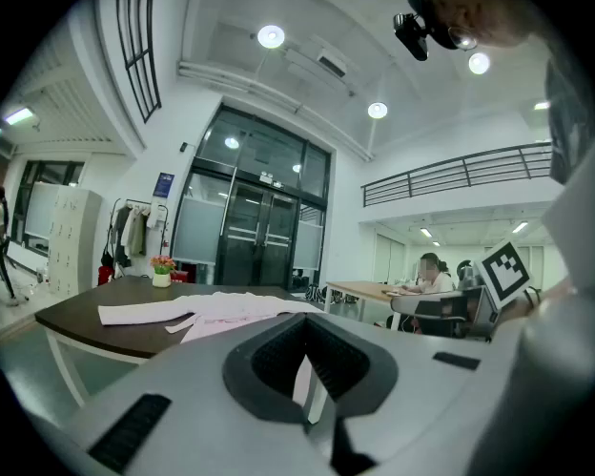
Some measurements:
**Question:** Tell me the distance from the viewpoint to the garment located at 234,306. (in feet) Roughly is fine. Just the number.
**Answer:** 2

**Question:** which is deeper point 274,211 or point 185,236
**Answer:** point 274,211

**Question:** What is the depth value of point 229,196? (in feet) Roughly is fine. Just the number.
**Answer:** 9

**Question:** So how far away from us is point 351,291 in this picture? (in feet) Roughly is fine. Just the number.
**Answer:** 5

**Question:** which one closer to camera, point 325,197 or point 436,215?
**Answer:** point 436,215

